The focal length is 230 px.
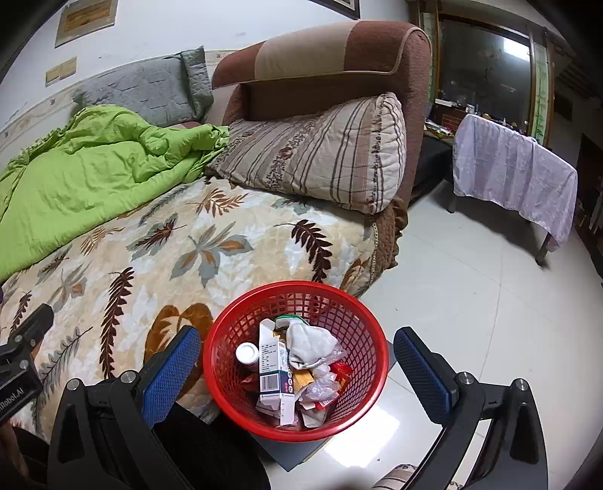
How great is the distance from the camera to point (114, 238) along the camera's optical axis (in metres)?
0.43

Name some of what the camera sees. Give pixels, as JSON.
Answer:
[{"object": "round red mesh basket", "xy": [225, 362]}]

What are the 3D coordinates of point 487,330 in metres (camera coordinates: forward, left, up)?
(0.686, -0.789, -0.288)

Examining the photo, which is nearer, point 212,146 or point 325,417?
point 325,417

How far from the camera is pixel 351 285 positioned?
51.5 cm

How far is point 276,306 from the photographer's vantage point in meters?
0.33

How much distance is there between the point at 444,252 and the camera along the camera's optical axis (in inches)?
42.29

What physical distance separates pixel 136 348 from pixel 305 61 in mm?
809

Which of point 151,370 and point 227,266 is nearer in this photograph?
point 151,370

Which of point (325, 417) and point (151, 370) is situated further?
point (325, 417)

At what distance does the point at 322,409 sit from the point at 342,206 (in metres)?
0.40

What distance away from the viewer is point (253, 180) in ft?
1.94

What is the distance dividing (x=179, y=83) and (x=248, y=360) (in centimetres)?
110.7

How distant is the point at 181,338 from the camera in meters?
0.10

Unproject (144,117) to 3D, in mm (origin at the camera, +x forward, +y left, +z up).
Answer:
(672, 638, 600)

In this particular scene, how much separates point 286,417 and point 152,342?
197 millimetres

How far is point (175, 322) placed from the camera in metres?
0.28

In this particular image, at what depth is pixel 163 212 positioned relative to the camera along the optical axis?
53.0cm
